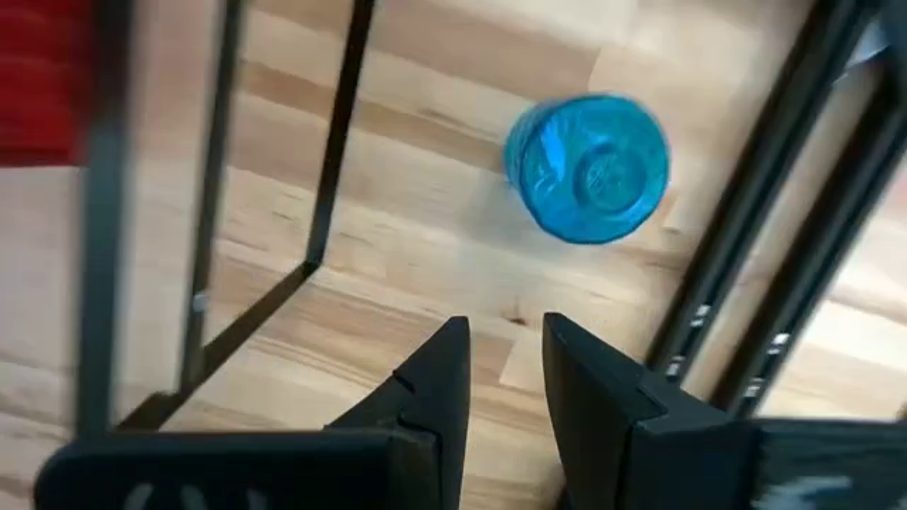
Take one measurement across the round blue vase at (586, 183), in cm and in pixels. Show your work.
True size ≈ 5.9 cm
Opposite edges: (586, 97), (586, 242)
Apparent size = 242 - 97 = 145 px
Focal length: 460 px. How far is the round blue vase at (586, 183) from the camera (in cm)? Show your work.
Depth = focal length × true size / apparent size = 460 × 5.9 / 145 = 18.7 cm
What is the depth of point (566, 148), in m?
0.179
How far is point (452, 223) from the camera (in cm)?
28.4
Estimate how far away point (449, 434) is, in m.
0.069
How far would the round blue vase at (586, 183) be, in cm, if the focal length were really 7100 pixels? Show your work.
Depth = focal length × true size / apparent size = 7100 × 5.9 / 145 = 288.9 cm
